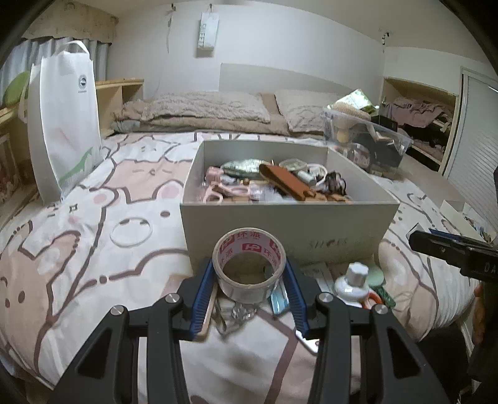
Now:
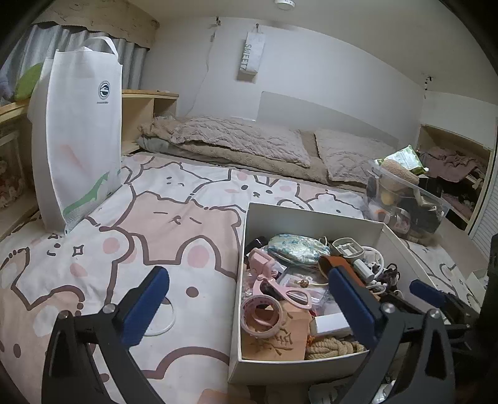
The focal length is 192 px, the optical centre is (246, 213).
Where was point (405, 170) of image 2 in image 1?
[354, 109]
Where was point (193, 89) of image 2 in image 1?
[156, 72]
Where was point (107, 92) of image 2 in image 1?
[85, 83]
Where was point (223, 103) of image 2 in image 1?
[185, 80]
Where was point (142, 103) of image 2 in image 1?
[111, 91]
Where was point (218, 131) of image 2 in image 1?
[183, 104]
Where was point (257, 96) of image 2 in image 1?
[217, 69]
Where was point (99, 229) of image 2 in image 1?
[89, 190]
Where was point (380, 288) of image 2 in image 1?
[323, 189]
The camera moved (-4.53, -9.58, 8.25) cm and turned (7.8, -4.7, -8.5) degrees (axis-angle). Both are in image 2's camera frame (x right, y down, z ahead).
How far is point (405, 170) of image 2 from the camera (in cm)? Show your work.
Same point in image 1: (354, 109)
Lens distortion: too large to triangulate
Estimated depth ~ 44.4 cm
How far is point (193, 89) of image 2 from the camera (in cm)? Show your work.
Same point in image 1: (156, 72)
Lens distortion: too large to triangulate
Estimated depth ~ 105.4 cm
